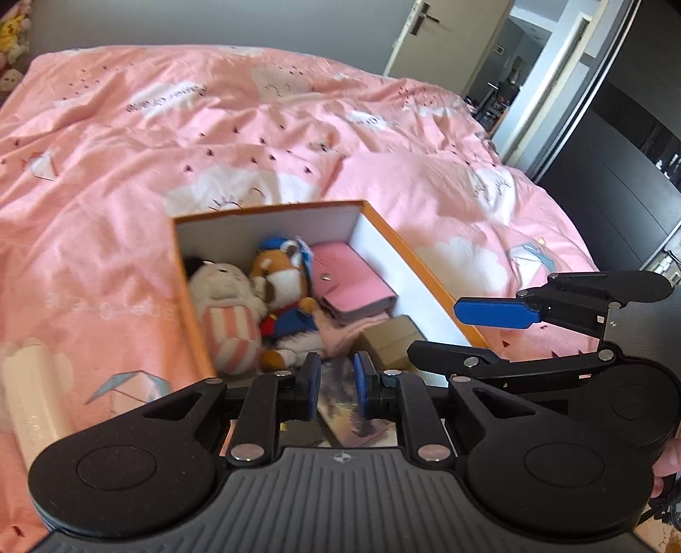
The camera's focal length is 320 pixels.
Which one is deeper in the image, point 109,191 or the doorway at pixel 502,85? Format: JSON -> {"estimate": "doorway at pixel 502,85"}
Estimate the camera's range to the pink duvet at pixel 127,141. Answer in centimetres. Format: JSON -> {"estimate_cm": 40.5}
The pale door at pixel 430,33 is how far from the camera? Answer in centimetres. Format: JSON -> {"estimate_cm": 155.5}
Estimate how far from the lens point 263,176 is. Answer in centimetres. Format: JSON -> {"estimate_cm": 45.2}
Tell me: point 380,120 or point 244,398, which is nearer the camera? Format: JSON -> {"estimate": "point 244,398"}
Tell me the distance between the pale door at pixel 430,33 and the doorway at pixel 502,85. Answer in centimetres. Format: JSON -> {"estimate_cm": 285.0}
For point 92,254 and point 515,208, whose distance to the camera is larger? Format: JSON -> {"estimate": "point 515,208"}
